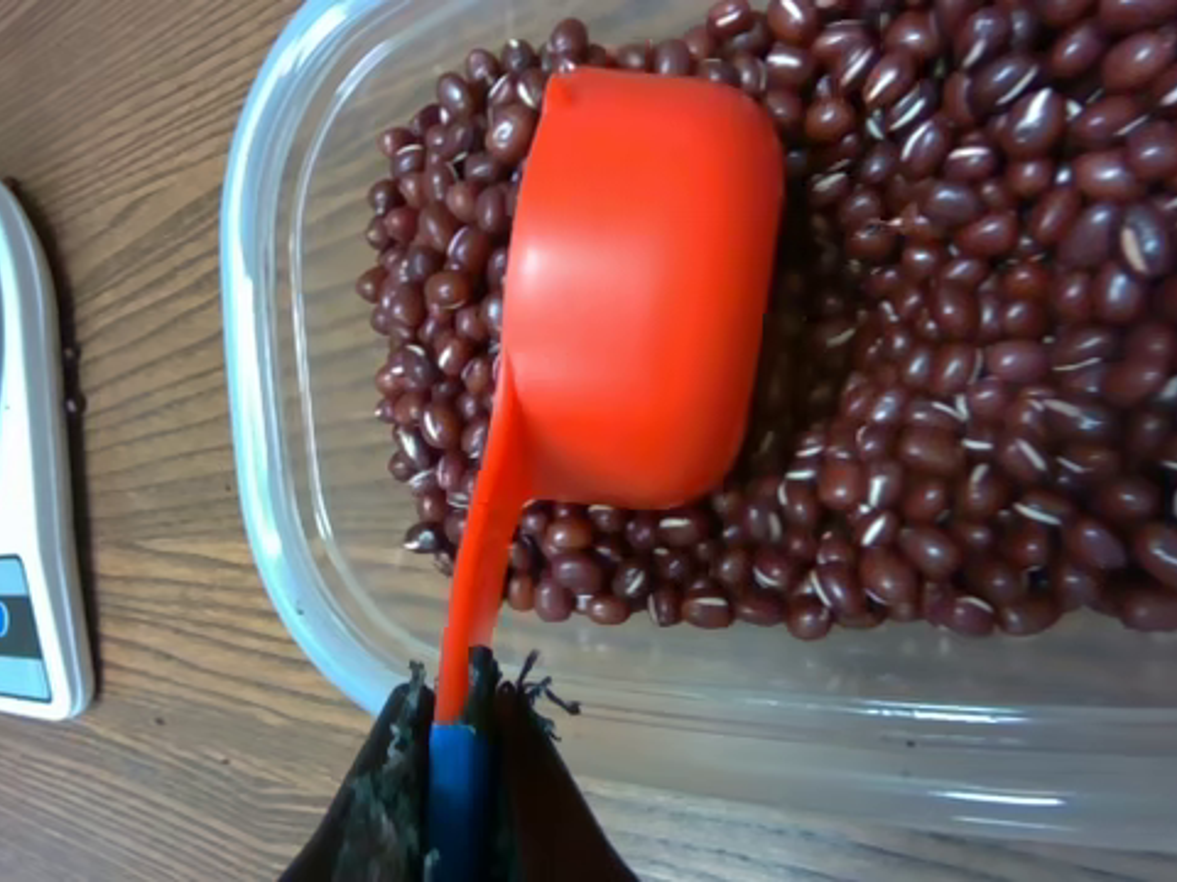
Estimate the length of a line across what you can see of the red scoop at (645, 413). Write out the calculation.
Actual size: about 3.1 cm
Edge pixels: (497, 389), (743, 429)
Size in the image = sqrt((743 - 497)^2 + (429 - 389)^2) = 249 px
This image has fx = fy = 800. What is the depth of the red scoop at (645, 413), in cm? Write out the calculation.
Distance = focal length * actual size / size in the image = 800 * 3.1 / 249 = 10.0 cm
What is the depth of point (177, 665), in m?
0.27
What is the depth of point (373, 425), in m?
0.21
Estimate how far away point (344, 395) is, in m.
0.22
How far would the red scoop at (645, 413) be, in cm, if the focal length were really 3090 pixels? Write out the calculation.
Distance = focal length * actual size / size in the image = 3090 * 3.1 / 249 = 38.5 cm
